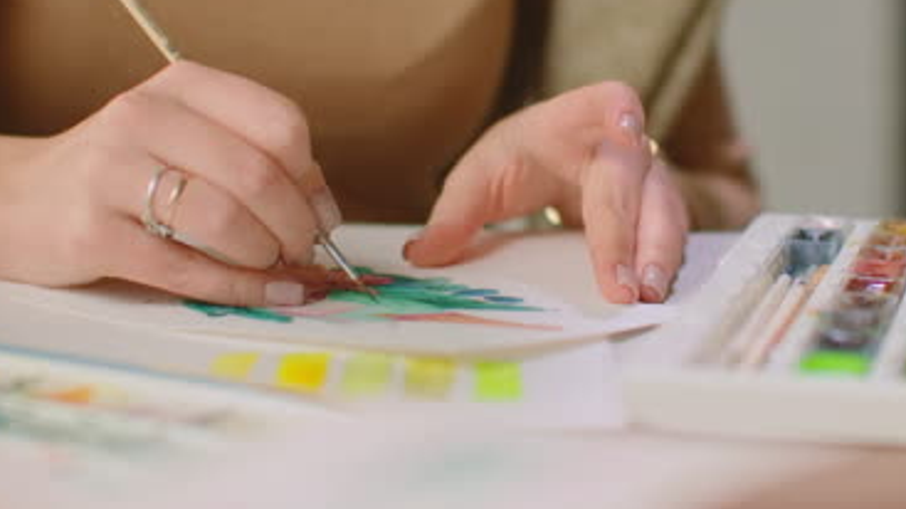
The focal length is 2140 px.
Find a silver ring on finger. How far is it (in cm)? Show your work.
Location: (171, 203)
Opposite edges: (156, 235), (169, 166)
Size in pixels = √((169 - 156)² + (235 - 166)²) = 70 px
Real size ≈ 2.0 cm
Depth = focal length · real size / size in pixels = 2140 · 2.0 / 70 = 61.1 cm
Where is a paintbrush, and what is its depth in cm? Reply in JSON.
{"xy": [174, 58], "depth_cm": 64.6}
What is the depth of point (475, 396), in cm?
55.1
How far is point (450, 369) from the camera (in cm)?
56.8
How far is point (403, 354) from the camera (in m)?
0.576
